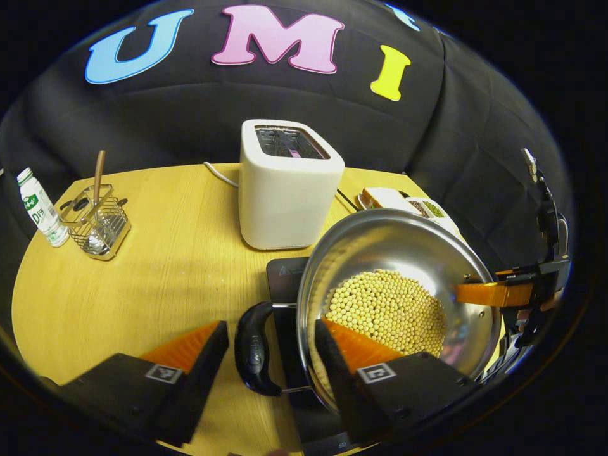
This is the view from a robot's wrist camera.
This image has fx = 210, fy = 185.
what depth is pixel 252,95 at
Report lengths in centimetres. Number only.
43.9
Depth to pixel 111,139, please. Report lengths in centimetres. Number only.
32.9
Give me the range from the camera to pixel 388,129. Report lengths in centimetres. Number only.
66.0
Measure pixel 388,129 to pixel 275,134, straight line. Report lengths in centimetres. Number only.
59.8
Compared with pixel 233,180, is pixel 275,134 farther from the camera?
No
What's the distance to pixel 254,237 from the camera position? Report lengths in centimetres. Number only.
28.0
Give me the depth of pixel 131,191. Report lengths in centimetres. Number only.
34.3
